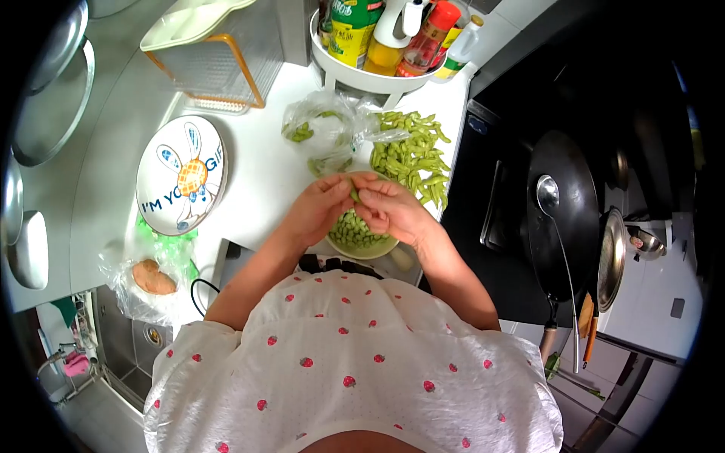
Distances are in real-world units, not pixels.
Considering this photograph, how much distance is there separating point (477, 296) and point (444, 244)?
92 millimetres

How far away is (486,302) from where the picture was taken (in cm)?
28.7

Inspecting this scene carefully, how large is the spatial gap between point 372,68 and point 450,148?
0.26 metres

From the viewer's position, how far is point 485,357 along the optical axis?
17.1cm

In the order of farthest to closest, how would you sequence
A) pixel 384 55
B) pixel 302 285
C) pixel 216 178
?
pixel 216 178 → pixel 384 55 → pixel 302 285

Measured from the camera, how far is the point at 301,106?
370mm

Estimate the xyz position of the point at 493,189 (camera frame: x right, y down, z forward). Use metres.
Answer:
(0.323, -0.083, 0.485)

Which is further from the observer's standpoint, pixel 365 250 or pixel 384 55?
pixel 365 250

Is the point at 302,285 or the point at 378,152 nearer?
the point at 302,285

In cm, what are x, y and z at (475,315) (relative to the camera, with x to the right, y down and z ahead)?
(16.7, 13.0, 28.2)

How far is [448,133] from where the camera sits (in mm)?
470

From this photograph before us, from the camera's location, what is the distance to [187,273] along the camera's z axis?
1.154 ft

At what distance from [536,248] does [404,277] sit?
0.33m

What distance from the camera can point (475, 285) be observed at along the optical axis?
295 mm

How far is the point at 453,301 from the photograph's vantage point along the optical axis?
296 millimetres

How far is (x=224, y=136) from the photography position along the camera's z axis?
397 mm

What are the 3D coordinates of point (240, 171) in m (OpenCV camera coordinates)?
(-0.232, -0.105, 0.409)

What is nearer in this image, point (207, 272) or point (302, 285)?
point (302, 285)

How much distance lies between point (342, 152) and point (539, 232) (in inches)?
18.89

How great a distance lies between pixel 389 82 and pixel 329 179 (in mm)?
204

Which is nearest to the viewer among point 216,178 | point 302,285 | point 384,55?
point 302,285

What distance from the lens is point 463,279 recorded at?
29.6 centimetres

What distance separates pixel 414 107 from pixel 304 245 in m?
0.38
